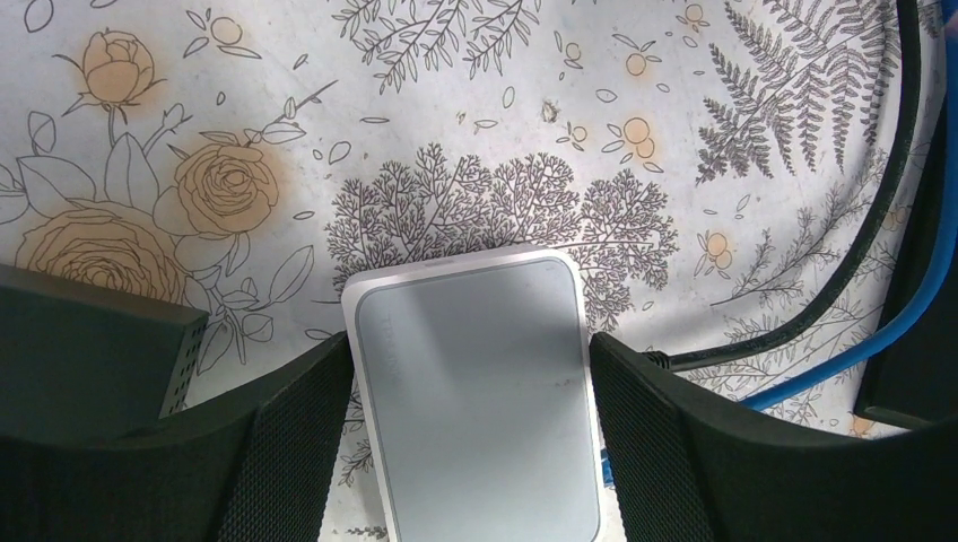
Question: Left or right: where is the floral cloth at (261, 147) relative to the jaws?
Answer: Left.

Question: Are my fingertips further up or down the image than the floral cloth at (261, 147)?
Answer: Down.

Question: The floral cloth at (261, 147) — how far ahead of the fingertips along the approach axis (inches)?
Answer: Approximately 1.5 inches.

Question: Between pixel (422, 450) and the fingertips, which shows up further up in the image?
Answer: The fingertips.

